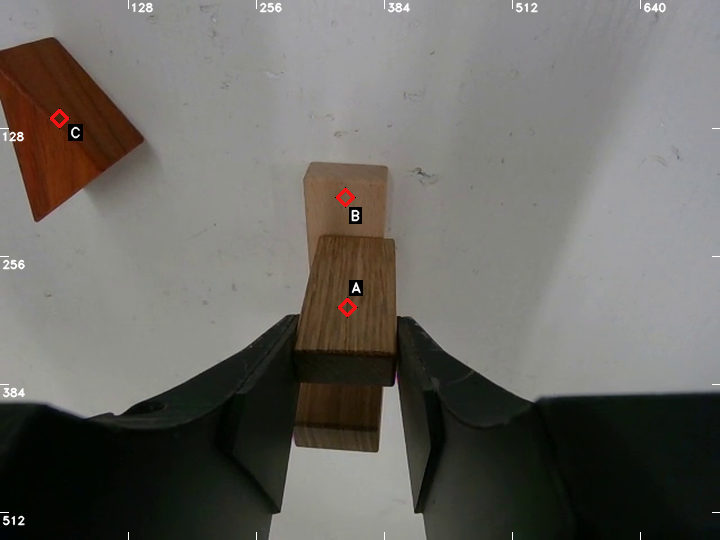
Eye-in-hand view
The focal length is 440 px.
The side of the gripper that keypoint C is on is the left.
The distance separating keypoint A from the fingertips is 1.2cm.
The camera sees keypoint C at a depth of 13.8cm.
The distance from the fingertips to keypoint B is 4.6cm.
